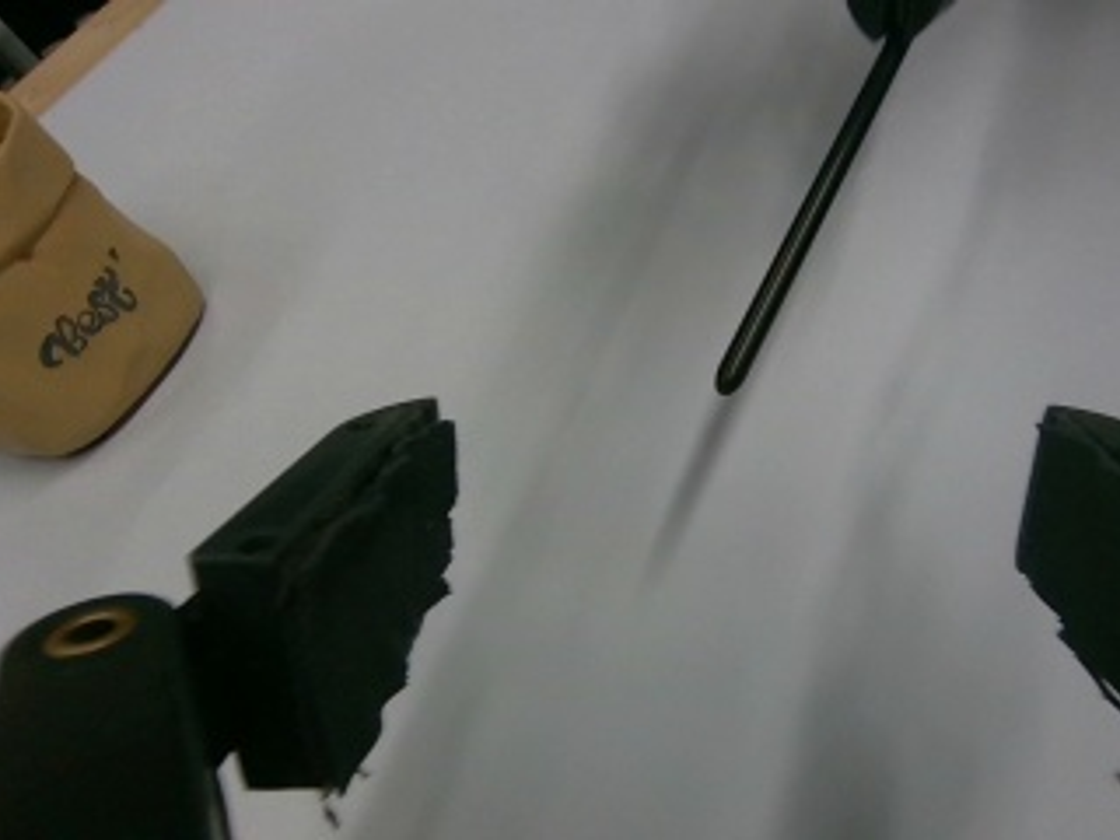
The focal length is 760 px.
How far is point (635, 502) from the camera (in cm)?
19.0
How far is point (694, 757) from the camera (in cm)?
15.5
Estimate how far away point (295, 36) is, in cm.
36.2
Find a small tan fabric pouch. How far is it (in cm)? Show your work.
Position in the image: (36, 281)
Opposite edges: (64, 152), (64, 456)
Apparent size = 456 - 152 = 304 px
Physical size ~ 9.0 cm
Distance from the camera = focal length * physical size / apparent size = 760 * 9.0 / 304 = 22.5 cm
